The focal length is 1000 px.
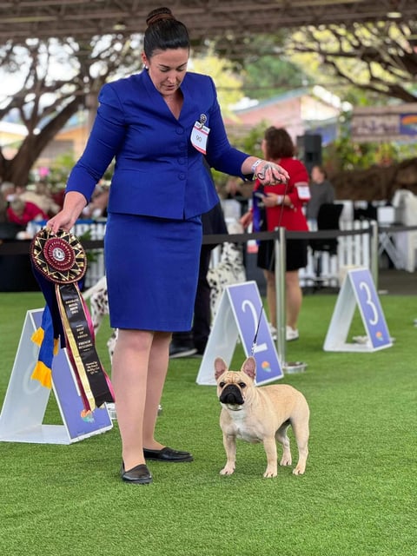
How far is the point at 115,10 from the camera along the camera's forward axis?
22297 mm

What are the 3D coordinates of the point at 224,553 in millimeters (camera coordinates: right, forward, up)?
(48, 2977, -819)

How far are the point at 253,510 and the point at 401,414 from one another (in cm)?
200

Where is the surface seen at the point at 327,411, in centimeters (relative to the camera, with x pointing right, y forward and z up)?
(64, 539, -72)

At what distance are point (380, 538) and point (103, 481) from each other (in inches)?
48.6

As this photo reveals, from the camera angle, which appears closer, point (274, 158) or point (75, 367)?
point (75, 367)

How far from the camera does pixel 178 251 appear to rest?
3.81 meters

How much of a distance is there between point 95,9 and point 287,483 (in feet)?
66.8

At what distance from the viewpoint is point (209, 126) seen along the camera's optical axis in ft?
12.8

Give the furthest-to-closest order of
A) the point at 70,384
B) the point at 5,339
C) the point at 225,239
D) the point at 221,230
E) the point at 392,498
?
the point at 5,339 → the point at 221,230 → the point at 225,239 → the point at 70,384 → the point at 392,498

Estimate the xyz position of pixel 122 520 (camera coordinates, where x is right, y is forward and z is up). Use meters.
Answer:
(-0.29, 3.35, -0.81)

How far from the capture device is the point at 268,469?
3.90 m

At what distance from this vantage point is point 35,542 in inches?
123

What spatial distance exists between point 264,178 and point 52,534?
1.52 meters

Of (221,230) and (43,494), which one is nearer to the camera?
(43,494)

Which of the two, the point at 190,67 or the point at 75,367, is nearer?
the point at 75,367

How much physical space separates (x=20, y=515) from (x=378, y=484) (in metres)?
1.33

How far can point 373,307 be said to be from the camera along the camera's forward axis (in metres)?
8.12

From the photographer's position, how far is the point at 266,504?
3.52 metres

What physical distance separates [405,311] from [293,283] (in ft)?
10.7

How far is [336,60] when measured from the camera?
39.6 metres

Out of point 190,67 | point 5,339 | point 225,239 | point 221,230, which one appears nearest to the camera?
point 225,239

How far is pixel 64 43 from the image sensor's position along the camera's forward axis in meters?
26.9
